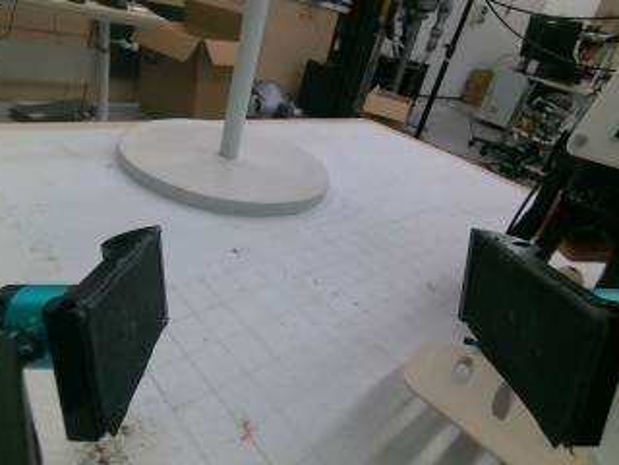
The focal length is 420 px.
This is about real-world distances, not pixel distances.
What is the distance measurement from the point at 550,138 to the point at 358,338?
3.907m

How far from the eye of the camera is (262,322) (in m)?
0.237

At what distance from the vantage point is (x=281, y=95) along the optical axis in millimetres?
2608

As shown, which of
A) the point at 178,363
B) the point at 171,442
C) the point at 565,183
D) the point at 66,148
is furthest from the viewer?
the point at 66,148

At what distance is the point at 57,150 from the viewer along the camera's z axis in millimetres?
355

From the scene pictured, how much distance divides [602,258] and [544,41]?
12.081 ft

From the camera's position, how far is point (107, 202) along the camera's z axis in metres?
0.302

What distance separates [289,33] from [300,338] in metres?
3.275

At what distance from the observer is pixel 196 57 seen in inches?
82.67

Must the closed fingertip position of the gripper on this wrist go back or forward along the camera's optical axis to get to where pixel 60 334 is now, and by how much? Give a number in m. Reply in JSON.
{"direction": "back", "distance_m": 0.053}

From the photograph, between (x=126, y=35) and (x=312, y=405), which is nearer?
(x=312, y=405)

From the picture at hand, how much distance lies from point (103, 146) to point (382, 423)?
34.2cm

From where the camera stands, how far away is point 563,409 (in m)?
0.074

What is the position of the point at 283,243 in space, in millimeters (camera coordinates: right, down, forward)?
(-21, 8, 318)

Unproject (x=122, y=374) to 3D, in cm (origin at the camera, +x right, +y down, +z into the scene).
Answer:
(-3.3, 2.5, 7.1)

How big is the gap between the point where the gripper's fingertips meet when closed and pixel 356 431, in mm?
117

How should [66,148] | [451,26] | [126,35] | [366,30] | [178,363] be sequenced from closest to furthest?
[178,363]
[66,148]
[366,30]
[126,35]
[451,26]

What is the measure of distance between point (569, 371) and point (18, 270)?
0.251 metres

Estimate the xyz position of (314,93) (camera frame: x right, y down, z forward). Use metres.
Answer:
(0.029, -1.061, 3.236)

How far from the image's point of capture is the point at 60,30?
1.779 m

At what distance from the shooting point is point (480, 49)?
484.4 cm

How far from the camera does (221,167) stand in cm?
38.3

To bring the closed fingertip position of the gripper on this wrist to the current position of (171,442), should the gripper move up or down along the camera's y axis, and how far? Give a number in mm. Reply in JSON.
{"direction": "down", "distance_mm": 76}

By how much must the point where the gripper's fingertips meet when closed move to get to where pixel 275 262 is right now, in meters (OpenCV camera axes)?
(-0.024, 0.014, 0.179)

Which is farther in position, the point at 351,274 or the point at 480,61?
the point at 480,61

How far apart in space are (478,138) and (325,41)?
1.565 meters

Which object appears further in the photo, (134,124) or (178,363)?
(134,124)
